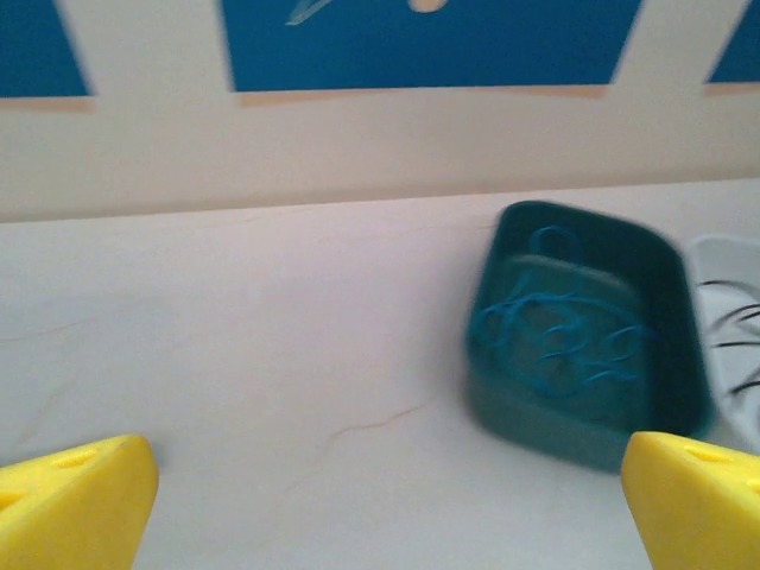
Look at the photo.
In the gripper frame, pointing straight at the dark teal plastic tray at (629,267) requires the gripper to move down.
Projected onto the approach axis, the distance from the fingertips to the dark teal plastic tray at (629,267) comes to 34.5 centimetres.
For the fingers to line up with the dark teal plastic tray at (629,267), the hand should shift 23.8 centimetres to the right.
